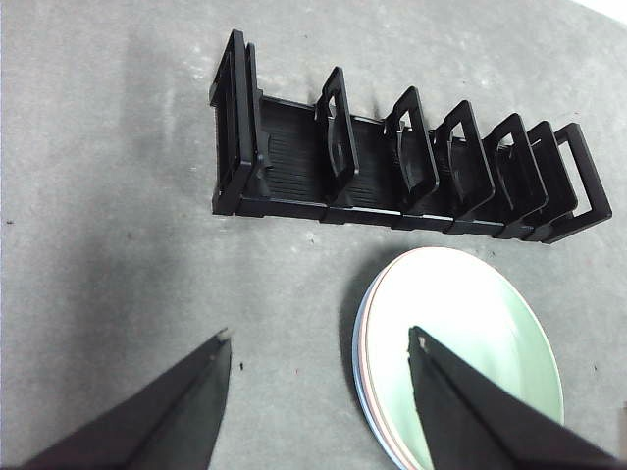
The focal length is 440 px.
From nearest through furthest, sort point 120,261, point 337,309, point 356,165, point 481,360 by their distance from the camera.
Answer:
point 120,261 < point 356,165 < point 337,309 < point 481,360

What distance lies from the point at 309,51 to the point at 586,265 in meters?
0.41

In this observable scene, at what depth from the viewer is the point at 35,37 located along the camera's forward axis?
0.35 metres

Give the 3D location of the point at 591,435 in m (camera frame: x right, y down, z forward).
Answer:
(0.274, 0.198, 0.435)

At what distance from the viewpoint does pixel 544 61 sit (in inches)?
27.38

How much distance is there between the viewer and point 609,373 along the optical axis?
1.580ft

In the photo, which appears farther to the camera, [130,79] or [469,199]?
[469,199]

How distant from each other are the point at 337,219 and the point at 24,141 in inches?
9.65

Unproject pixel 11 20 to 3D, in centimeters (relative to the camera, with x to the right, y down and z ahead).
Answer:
(-23.7, -16.9, 35.2)

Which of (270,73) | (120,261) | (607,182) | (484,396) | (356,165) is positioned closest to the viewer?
(484,396)

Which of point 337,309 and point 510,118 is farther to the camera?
point 510,118

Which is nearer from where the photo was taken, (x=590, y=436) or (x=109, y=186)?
(x=109, y=186)

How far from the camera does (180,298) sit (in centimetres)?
32.2

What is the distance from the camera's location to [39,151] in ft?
1.06

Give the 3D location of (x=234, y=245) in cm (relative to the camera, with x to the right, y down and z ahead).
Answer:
(-6.3, 0.9, 35.6)

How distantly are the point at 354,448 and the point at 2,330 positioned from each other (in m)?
0.25

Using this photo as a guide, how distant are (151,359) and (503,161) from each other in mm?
421

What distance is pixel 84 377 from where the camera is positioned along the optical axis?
0.28 meters

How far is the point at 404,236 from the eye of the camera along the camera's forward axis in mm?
435

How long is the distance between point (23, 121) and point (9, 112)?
1.1cm

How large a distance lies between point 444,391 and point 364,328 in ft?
0.82

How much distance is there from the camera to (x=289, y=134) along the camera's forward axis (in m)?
0.42

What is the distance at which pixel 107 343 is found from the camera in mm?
292
